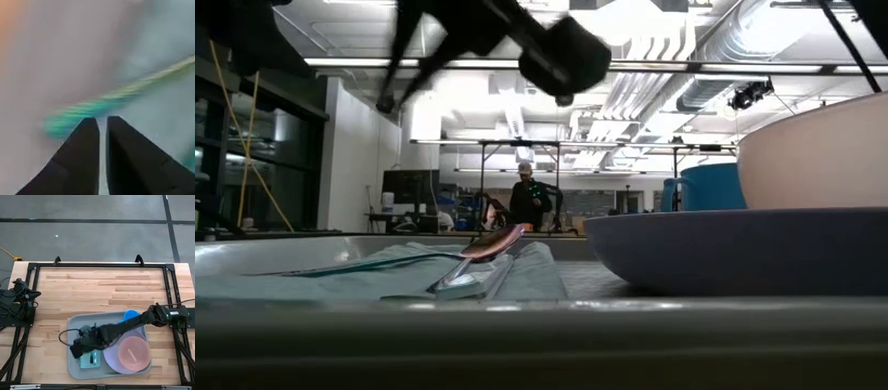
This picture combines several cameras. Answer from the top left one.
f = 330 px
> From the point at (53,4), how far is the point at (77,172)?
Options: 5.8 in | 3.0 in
5.8 in
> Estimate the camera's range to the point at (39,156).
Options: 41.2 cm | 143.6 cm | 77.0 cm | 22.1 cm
22.1 cm
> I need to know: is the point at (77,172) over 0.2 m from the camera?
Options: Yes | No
No
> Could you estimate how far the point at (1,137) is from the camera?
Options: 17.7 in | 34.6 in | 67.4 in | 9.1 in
9.1 in
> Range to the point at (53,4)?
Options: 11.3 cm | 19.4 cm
19.4 cm
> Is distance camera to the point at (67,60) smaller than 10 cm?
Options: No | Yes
No
